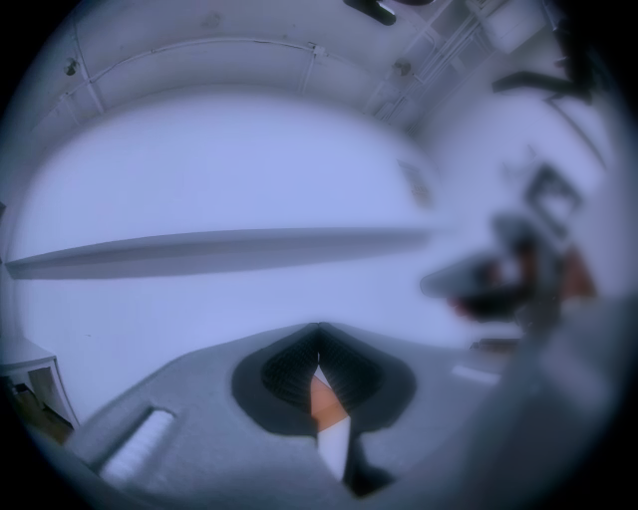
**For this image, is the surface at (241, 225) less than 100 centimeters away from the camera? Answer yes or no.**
yes

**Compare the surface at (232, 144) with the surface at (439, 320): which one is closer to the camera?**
Looks like the surface at (232, 144).

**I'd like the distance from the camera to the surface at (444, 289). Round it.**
That's 12 centimeters.

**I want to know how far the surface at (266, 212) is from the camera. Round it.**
It's about 67 centimeters away.

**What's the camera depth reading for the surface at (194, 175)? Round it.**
About 58 centimeters.

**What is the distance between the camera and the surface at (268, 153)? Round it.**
That's 75 centimeters.

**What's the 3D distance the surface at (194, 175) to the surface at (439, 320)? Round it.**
Somewhere around 209 centimeters.

